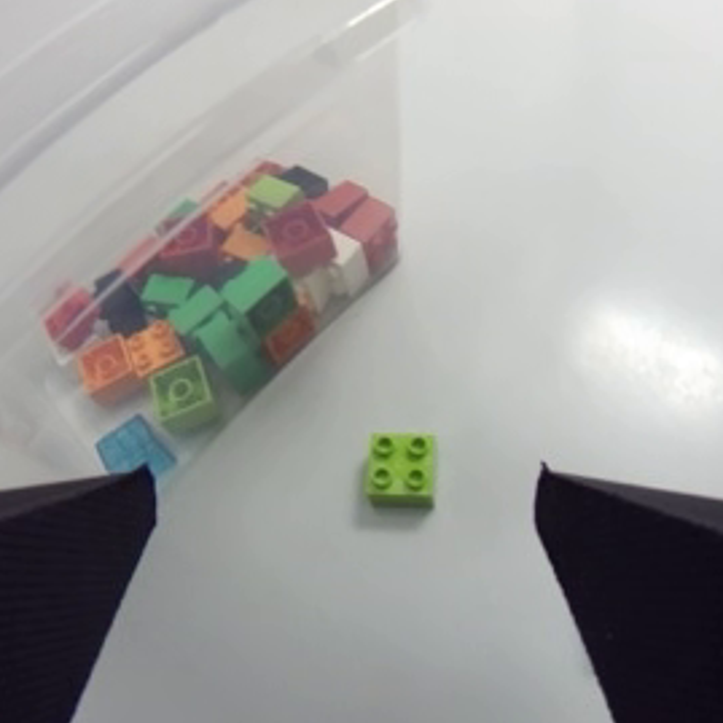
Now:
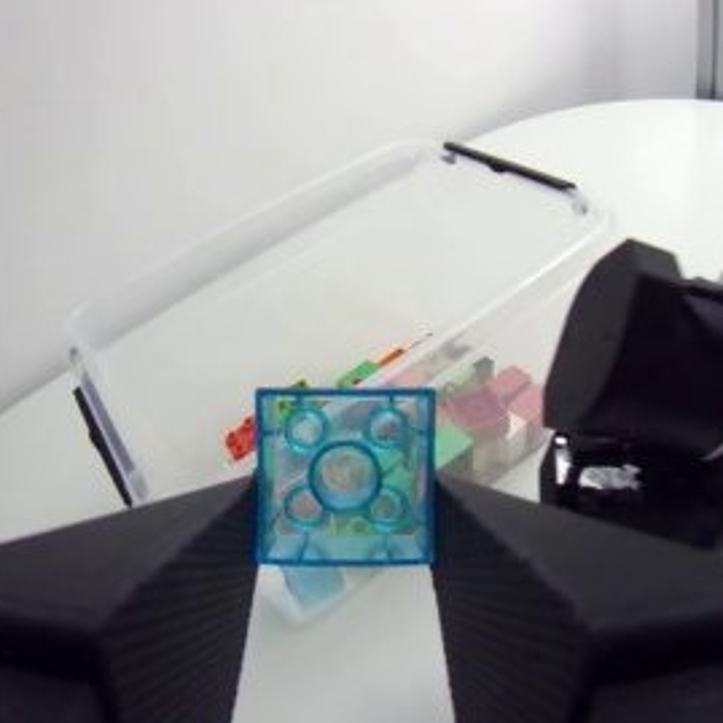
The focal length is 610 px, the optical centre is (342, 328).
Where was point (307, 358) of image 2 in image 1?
[107, 207]
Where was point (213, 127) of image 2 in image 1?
out of view
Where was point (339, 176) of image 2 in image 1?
out of view
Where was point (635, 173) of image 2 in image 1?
out of view
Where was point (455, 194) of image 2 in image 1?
out of view
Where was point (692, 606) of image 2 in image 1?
on the gripper
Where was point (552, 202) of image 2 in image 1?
out of view
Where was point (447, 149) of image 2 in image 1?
out of view
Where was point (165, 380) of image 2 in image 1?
out of view
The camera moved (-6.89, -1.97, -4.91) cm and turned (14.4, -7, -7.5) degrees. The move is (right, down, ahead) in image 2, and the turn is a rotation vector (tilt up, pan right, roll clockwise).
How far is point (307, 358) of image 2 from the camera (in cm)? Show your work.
Same point in image 1: (107, 207)
Lens distortion: too large to triangulate
Depth ≈ 44.2 cm
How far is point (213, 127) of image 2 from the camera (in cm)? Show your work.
Same point in image 1: out of view, so can't triangulate
Depth ≈ 60.9 cm
